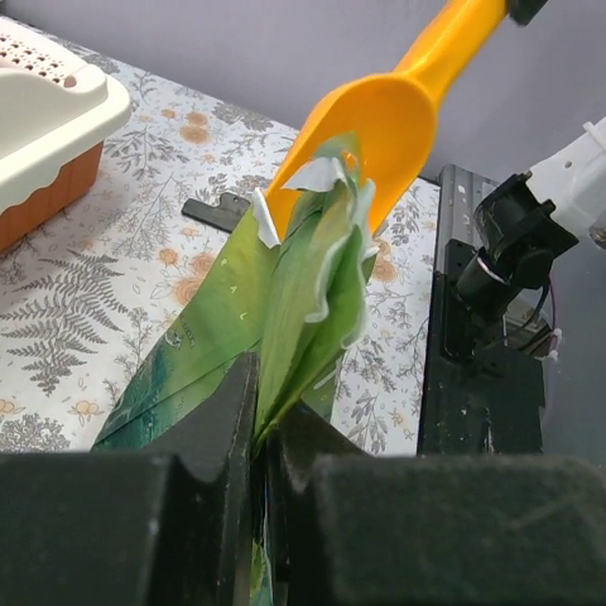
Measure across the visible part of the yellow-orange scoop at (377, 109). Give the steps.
True size ≈ 5.2 cm
Edges: (339, 88), (433, 142)
Apparent size = √((433 − 339)² + (142 − 88)²) = 108 px
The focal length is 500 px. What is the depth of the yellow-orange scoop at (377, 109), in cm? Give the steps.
Depth = focal length × true size ÷ apparent size = 500 × 5.2 ÷ 108 = 24.1 cm
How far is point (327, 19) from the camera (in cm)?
66.3
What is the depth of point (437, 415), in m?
0.461
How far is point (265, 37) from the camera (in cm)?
69.9
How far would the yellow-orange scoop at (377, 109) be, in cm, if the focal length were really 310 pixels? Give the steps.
Depth = focal length × true size ÷ apparent size = 310 × 5.2 ÷ 108 = 14.9 cm
